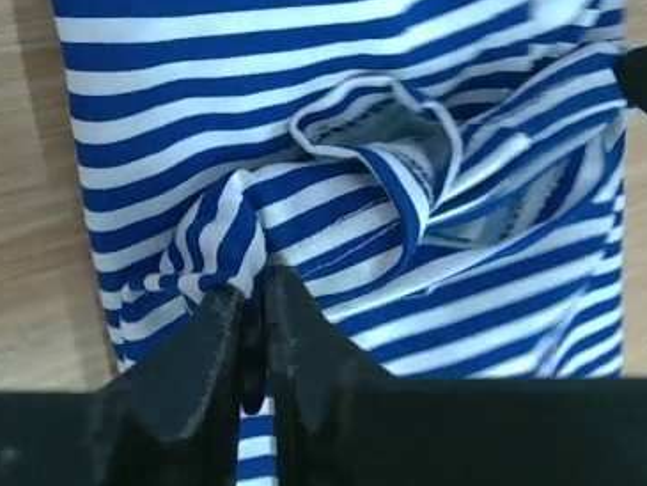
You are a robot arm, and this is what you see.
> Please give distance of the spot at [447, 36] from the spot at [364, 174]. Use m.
0.043
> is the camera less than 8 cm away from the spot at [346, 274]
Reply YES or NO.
NO.
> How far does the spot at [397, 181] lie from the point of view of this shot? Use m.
0.147
